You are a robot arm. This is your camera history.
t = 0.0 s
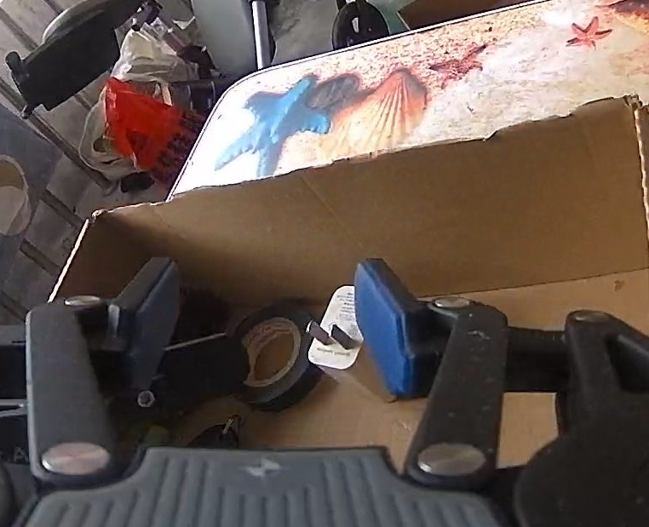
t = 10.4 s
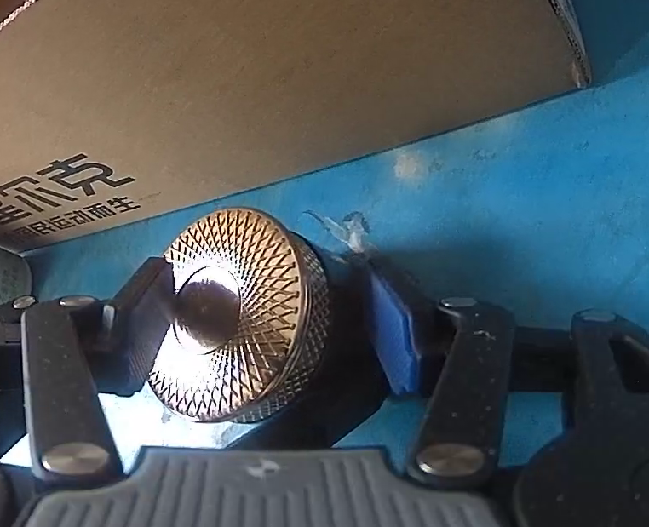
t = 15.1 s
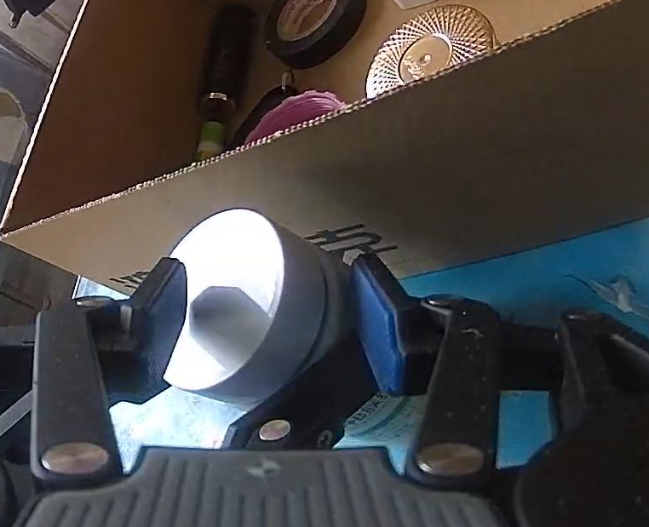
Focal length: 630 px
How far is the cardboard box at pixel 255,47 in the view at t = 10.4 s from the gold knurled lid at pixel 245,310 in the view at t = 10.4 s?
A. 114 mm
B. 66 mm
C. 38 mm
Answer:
B
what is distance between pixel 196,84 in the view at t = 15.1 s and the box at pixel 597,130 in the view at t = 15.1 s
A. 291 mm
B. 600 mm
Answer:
A
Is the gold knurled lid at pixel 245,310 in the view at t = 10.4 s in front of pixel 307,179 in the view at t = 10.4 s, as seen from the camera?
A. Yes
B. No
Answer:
A
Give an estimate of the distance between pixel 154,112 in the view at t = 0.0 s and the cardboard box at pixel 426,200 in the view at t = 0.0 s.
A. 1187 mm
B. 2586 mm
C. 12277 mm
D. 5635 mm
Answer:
A
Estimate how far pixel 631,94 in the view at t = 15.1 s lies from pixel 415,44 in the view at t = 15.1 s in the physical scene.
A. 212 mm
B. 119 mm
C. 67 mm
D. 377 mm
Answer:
B
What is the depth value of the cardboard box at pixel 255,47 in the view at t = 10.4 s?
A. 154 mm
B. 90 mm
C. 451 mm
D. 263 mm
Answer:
A
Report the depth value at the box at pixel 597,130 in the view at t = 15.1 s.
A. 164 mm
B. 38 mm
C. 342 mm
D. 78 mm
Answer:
A
